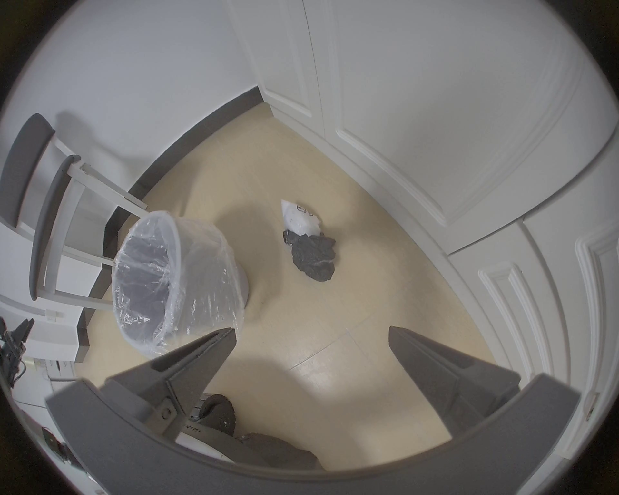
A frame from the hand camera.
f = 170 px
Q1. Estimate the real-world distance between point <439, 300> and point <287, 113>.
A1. 69.5 centimetres.

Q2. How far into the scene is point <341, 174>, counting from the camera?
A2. 45.8 centimetres.

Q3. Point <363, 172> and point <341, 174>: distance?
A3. 9.6 centimetres.

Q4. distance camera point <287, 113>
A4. 45.1 centimetres.

